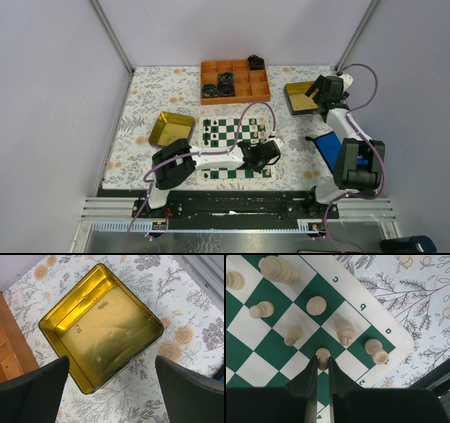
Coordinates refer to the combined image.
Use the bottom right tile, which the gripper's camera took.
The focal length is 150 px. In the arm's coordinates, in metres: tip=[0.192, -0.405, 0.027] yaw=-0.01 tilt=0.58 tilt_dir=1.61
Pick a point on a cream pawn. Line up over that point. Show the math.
Cream pawn: pixel (322, 353)
Spot straight below the gripper: (324, 355)
Offset right in the picture ≈ -0.002 m
Offset up in the picture ≈ 0.003 m
Picture right, in the arm's axes = (cos(yaw), sin(yaw)) = (cos(-0.01), sin(-0.01)) = (1.000, -0.010)
Picture up, in the arm's axes = (-sin(yaw), cos(yaw)) = (0.010, 1.000)
Move = offset right × picture right + offset up × picture up = -0.002 × (1.000, -0.010) + 0.003 × (0.010, 1.000) = (-0.002, 0.003) m
New position = tip + move = (0.192, -0.405) + (-0.002, 0.003) = (0.190, -0.402) m
Distance to move = √((-0.002)² + 0.003²) = 0.004 m
Already lined up (within 0.02 m)? 0.004 < 0.02, so yes
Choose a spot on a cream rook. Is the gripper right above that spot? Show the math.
Cream rook: pixel (376, 351)
Spot straight below the gripper: (324, 355)
Offset right in the picture ≈ 0.048 m
Offset up in the picture ≈ 0.013 m
Picture right, in the arm's axes = (cos(yaw), sin(yaw)) = (cos(-0.01), sin(-0.01)) = (1.000, -0.010)
Picture up, in the arm's axes = (-sin(yaw), cos(yaw)) = (0.010, 1.000)
Move = offset right × picture right + offset up × picture up = 0.048 × (1.000, -0.010) + 0.013 × (0.010, 1.000) = (0.048, 0.013) m
New position = tip + move = (0.192, -0.405) + (0.048, 0.013) = (0.240, -0.392) m
Distance to move = √(0.048² + 0.013²) = 0.050 m
Lined up (within 0.02 m)? 0.050 ≥ 0.02, so no
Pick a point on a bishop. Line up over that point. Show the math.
Bishop: pixel (316, 306)
Spot straight below the gripper: (324, 355)
Offset right in the picture ≈ -0.005 m
Offset up in the picture ≈ 0.053 m
Picture right, in the arm's axes = (cos(yaw), sin(yaw)) = (cos(-0.01), sin(-0.01)) = (1.000, -0.010)
Picture up, in the arm's axes = (-sin(yaw), cos(yaw)) = (0.010, 1.000)
Move = offset right × picture right + offset up × picture up = -0.005 × (1.000, -0.010) + 0.053 × (0.010, 1.000) = (-0.004, 0.053) m
New position = tip + move = (0.192, -0.405) + (-0.004, 0.053) = (0.188, -0.352) m
Distance to move = √((-0.004)² + 0.053²) = 0.053 m
Already lined up (within 0.02 m)? 0.053 ≥ 0.02, so no
